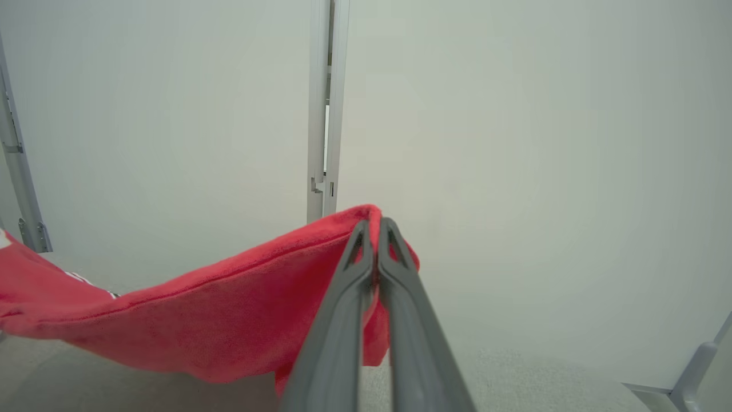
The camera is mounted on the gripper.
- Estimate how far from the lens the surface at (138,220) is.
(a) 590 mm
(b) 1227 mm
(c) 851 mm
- (c)
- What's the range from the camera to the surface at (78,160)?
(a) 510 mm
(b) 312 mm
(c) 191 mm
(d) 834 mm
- (d)
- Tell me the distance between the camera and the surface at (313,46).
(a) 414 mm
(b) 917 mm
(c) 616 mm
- (c)
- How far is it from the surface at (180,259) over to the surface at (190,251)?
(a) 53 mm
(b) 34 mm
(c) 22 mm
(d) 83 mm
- (a)
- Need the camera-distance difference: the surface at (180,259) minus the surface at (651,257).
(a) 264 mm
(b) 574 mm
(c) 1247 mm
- (a)
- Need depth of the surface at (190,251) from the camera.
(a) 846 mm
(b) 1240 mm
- (a)
